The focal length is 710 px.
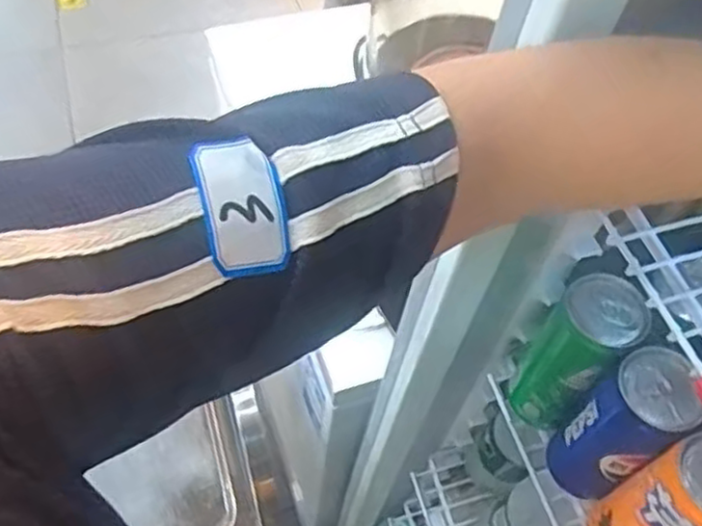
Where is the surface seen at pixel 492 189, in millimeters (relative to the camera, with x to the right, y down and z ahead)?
(55, -29, 276)

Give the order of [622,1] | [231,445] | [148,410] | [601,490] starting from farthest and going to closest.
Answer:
[231,445] → [601,490] → [622,1] → [148,410]

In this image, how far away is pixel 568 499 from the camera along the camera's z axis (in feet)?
1.736

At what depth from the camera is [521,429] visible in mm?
559

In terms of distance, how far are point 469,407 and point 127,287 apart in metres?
0.528

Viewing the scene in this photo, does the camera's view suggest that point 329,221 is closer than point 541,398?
Yes

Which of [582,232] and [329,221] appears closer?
[329,221]

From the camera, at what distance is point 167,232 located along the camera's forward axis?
221 millimetres

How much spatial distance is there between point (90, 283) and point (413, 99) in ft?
0.427

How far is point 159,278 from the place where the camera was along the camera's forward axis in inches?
8.53

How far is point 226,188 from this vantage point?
233 mm

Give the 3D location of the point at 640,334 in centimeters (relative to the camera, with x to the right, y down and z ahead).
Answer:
(18.2, 4.5, 44.8)

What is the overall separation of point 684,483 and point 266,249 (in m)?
0.317

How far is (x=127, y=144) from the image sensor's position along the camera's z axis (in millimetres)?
248

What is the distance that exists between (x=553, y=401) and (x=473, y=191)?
0.284 m

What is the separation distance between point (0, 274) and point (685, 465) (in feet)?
1.262

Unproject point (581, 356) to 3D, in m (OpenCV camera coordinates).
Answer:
(0.151, 0.061, 0.465)

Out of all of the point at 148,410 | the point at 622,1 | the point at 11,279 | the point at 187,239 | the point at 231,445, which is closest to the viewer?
the point at 11,279

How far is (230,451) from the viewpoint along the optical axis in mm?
819

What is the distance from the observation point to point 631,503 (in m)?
0.454

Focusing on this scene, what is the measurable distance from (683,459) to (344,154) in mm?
302

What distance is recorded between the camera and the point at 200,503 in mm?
851
